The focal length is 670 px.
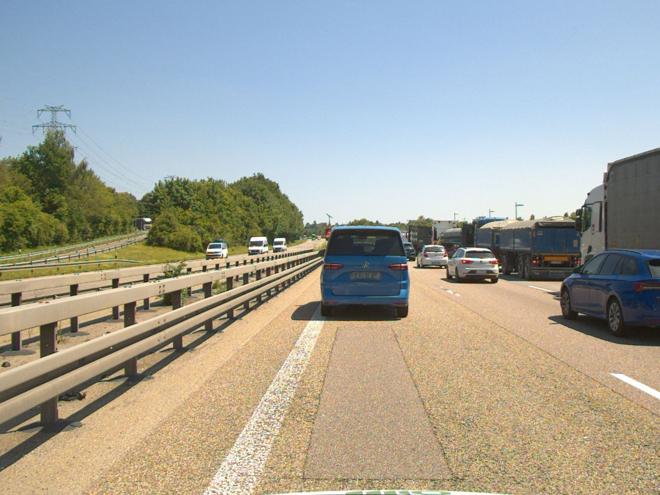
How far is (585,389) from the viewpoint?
708cm

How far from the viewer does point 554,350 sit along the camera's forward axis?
31.8 feet

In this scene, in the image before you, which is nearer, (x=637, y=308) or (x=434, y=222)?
(x=637, y=308)

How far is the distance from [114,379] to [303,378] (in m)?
2.09

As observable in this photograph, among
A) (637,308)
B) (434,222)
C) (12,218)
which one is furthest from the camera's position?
(12,218)

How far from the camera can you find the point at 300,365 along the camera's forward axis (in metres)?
8.40

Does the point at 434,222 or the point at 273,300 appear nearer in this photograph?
the point at 273,300

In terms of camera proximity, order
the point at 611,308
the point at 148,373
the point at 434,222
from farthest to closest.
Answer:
the point at 434,222, the point at 611,308, the point at 148,373

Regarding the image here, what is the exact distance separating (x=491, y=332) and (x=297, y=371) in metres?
4.67

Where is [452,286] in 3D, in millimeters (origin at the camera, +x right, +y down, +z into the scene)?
(4594, 1380, 24844)

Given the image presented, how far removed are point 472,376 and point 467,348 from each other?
214cm

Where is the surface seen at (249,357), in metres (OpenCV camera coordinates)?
(-1.09, 1.42, 9.10)

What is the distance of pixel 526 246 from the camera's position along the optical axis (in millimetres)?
30532

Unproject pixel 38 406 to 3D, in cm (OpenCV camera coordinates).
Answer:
(-195, 102, 458)

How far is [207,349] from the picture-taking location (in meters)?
9.88

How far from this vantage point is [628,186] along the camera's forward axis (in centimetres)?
1870

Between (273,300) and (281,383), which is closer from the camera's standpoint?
(281,383)

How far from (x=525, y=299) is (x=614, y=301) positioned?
23.4 feet

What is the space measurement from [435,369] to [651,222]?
11.7m

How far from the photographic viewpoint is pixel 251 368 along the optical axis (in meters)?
8.18

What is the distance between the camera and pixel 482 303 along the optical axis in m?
17.5

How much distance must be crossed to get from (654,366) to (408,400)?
3.88 metres

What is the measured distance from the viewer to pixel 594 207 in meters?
21.5
